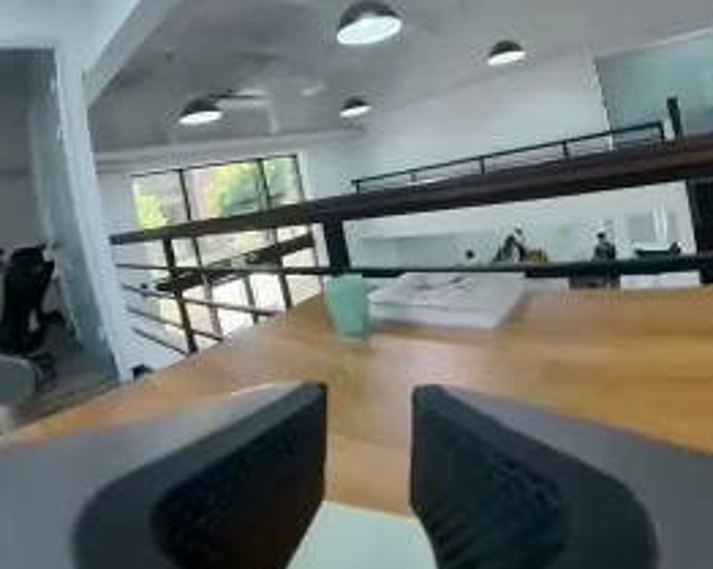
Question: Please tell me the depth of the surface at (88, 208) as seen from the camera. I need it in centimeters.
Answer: 247.4 cm.

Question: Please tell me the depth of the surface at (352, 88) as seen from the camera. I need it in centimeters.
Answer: 676.8 cm.

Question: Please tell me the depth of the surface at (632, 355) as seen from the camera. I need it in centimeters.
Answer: 48.2 cm.

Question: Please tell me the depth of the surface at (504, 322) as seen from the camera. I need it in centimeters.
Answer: 67.8 cm.

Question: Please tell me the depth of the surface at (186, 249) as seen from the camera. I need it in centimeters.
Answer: 635.3 cm.

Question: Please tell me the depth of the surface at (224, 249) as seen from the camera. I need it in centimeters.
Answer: 663.1 cm.

